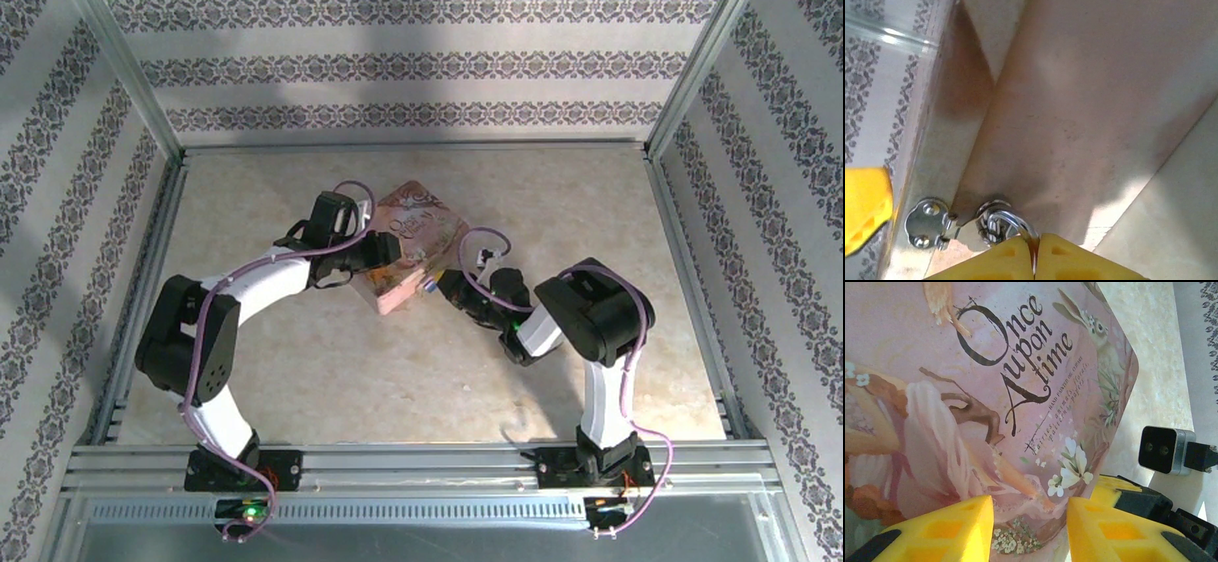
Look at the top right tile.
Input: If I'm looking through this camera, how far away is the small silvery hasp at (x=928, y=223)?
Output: 0.094 meters.
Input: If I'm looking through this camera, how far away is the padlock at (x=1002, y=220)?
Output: 0.096 meters.
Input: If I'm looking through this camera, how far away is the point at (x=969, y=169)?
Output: 0.089 meters.
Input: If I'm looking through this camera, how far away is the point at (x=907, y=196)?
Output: 0.088 meters.
